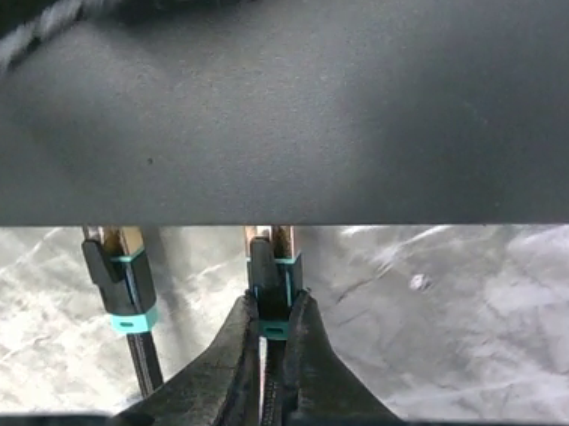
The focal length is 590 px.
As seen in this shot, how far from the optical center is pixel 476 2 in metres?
0.10

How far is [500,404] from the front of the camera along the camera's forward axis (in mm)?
157

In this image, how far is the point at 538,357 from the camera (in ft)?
0.49

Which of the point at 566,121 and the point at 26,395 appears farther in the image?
the point at 26,395

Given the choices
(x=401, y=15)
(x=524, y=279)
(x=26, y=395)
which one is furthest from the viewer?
(x=26, y=395)

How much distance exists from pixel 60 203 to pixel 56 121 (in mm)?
19

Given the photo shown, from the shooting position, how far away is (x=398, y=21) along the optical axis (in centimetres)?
10.8

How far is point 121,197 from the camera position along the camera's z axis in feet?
0.43

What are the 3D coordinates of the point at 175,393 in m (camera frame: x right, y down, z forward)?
(-0.015, 0.026, 0.084)

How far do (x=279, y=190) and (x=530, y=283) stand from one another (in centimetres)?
6.7

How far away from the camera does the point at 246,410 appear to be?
0.08m

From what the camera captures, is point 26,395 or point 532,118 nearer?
point 532,118

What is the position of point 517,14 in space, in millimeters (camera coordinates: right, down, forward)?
(41, -35, 104)

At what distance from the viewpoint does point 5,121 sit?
129 millimetres

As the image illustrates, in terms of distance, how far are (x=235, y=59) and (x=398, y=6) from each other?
0.03 metres

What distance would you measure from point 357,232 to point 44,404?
13.2 centimetres

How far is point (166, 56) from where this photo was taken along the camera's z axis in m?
0.12
